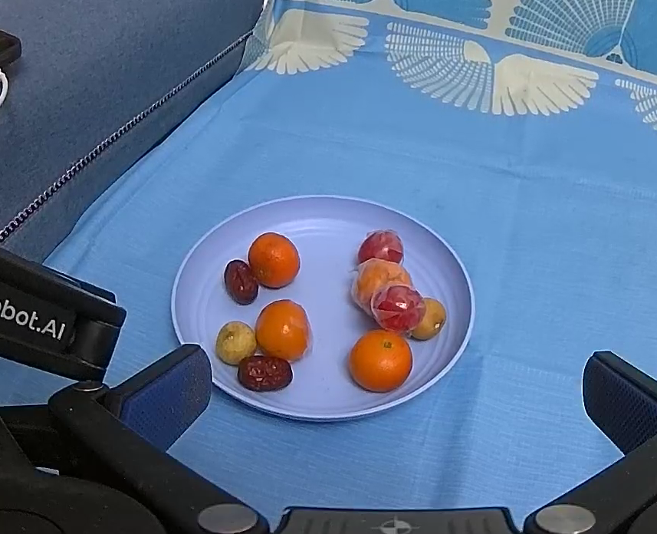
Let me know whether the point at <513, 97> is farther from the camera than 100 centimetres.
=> No
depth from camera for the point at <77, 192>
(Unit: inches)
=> 17.7 inches
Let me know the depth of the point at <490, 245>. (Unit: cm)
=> 43.9 centimetres
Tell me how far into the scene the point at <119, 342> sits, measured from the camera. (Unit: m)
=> 0.367 metres
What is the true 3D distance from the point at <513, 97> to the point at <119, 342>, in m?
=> 0.485 metres
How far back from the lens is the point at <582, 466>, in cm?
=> 29.5 centimetres
